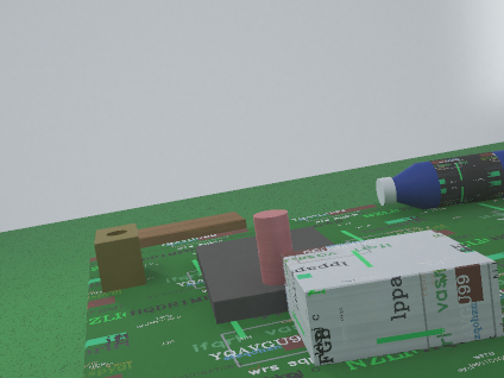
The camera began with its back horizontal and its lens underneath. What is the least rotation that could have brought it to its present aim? 80°
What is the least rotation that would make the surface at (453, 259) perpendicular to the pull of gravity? 0°
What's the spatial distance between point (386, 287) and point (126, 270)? 26.5 centimeters
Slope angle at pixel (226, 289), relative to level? 0°
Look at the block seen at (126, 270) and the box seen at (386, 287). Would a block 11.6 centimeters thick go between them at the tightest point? yes
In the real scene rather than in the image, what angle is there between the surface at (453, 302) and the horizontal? 90°
